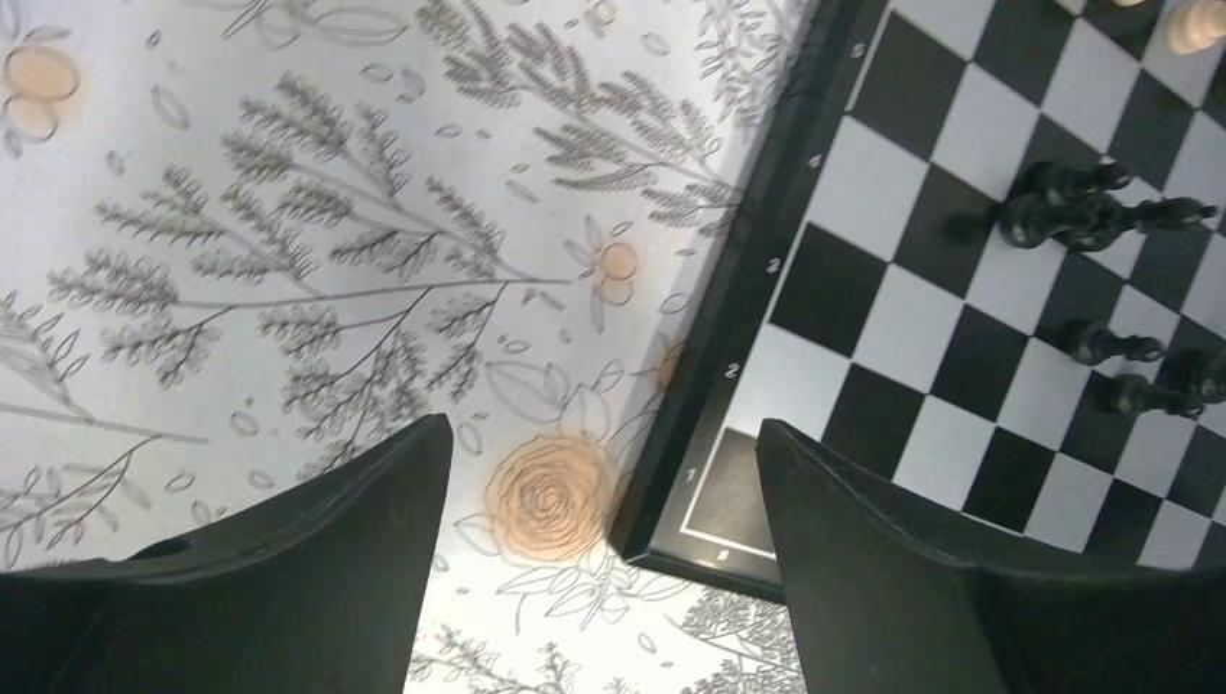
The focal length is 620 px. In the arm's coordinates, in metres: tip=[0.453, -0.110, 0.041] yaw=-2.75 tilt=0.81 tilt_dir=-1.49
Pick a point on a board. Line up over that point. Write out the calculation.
Board: pixel (882, 318)
Where the gripper would land: (573, 405)
Offset right in the picture ≈ 0.092 m
Offset up in the picture ≈ 0.026 m
Picture right, in the arm's axes = (cos(yaw), sin(yaw)) = (cos(-2.75), sin(-2.75)) = (-0.924, -0.382)
Picture up, in the arm's axes = (-sin(yaw), cos(yaw)) = (0.382, -0.924)
Move = offset right × picture right + offset up × picture up = 0.092 × (-0.924, -0.382) + 0.026 × (0.382, -0.924) = (-0.075, -0.059) m
New position = tip + move = (0.453, -0.110) + (-0.075, -0.059) = (0.378, -0.169) m
Distance to move = √((-0.075)² + (-0.059)²) = 0.095 m
Already lined up (within 0.02 m)? 0.095 ≥ 0.02, so no
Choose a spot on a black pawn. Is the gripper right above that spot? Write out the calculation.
Black pawn: pixel (1096, 343)
Where the gripper would land: (573, 405)
Offset right in the picture ≈ 0.174 m
Offset up in the picture ≈ 0.017 m
Picture right, in the arm's axes = (cos(yaw), sin(yaw)) = (cos(-2.75), sin(-2.75)) = (-0.924, -0.382)
Picture up, in the arm's axes = (-sin(yaw), cos(yaw)) = (0.382, -0.924)
Move = offset right × picture right + offset up × picture up = 0.174 × (-0.924, -0.382) + 0.017 × (0.382, -0.924) = (-0.154, -0.082) m
New position = tip + move = (0.453, -0.110) + (-0.154, -0.082) = (0.299, -0.192) m
Distance to move = √((-0.154)² + (-0.082)²) = 0.174 m
Lined up (within 0.02 m)? 0.174 ≥ 0.02, so no
